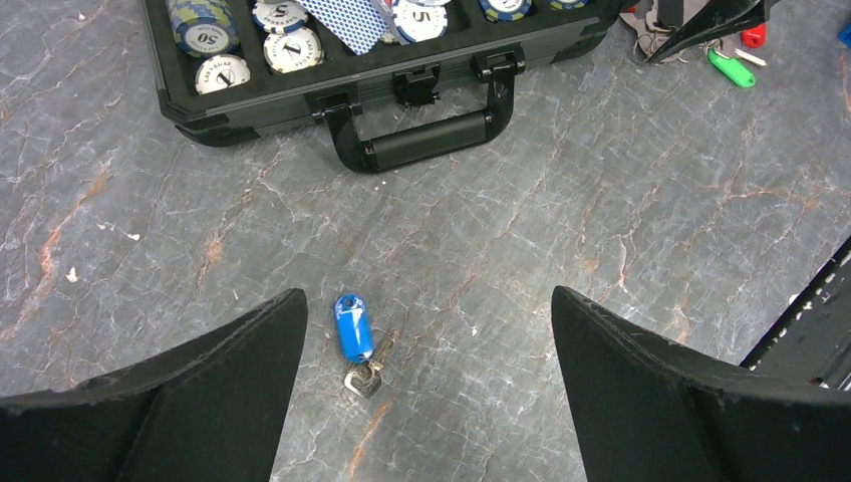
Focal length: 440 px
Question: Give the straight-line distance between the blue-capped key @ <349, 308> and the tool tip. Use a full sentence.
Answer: The straight-line distance between the gripper tips and the blue-capped key @ <349, 308> is 17.2 cm.

